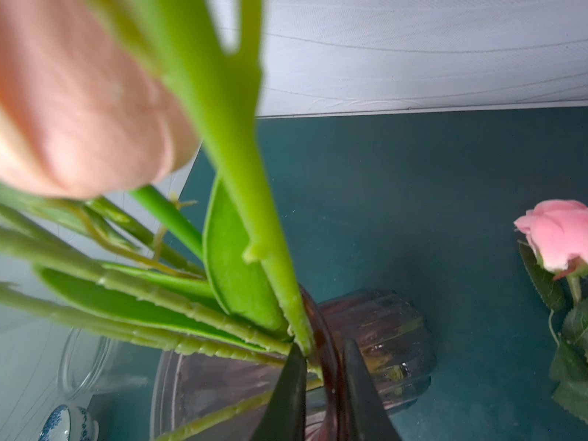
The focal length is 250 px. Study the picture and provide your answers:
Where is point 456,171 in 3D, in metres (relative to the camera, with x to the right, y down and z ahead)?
(0.187, -0.052, 0.263)

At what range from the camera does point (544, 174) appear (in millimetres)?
212

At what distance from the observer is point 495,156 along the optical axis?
243mm

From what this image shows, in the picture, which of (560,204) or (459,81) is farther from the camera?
(459,81)

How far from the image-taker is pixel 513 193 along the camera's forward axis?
22.4cm

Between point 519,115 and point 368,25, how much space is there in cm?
18.7

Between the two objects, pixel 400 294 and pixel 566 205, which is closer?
pixel 566 205

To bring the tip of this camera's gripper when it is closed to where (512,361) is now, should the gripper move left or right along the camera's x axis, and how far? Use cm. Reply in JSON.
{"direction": "right", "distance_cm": 17.7}

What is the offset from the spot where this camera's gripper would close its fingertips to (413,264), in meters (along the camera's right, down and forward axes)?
(0.124, -0.002, 0.168)

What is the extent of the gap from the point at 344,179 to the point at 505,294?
223 mm

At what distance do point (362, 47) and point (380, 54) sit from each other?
2.2 cm

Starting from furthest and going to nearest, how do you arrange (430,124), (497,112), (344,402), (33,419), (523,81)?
(33,419) → (430,124) → (497,112) → (523,81) → (344,402)

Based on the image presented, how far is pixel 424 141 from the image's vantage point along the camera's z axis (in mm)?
296

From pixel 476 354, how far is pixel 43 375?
0.74 metres

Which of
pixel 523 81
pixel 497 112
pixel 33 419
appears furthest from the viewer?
pixel 33 419

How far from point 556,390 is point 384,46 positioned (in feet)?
1.10

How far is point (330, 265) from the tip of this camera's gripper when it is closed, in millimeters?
235

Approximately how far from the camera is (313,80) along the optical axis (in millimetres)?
357

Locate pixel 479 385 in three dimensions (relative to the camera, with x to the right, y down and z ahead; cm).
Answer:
(16.4, 13.7, 20.4)

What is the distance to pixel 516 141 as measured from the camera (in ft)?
0.77

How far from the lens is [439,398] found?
21.9 centimetres

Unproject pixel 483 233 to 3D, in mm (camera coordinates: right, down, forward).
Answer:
(194, 12, 231)

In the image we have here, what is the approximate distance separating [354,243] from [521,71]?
0.24 metres

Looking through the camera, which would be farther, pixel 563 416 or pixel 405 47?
pixel 405 47

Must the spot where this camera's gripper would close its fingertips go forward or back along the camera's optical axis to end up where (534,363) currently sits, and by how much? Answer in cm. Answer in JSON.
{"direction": "forward", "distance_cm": 9.1}

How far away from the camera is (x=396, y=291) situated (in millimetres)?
267

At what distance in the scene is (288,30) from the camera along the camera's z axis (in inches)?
11.61
